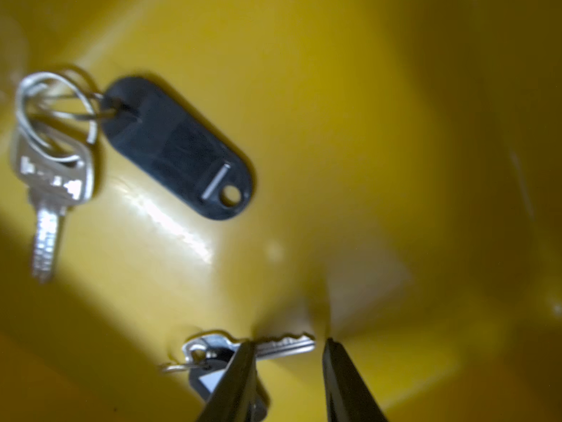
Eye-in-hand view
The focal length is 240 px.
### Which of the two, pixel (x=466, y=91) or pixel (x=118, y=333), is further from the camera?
Pixel (x=118, y=333) is the farther one.

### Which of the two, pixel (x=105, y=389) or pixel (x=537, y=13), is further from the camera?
Pixel (x=105, y=389) is the farther one.

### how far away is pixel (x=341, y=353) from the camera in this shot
Maybe 84 millimetres.

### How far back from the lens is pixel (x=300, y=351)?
Close to 102 millimetres.

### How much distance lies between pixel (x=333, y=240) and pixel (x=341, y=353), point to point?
37 millimetres

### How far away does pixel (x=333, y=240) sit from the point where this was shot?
Depth: 89 millimetres.

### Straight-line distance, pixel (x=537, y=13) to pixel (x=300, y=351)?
I get 131 millimetres.

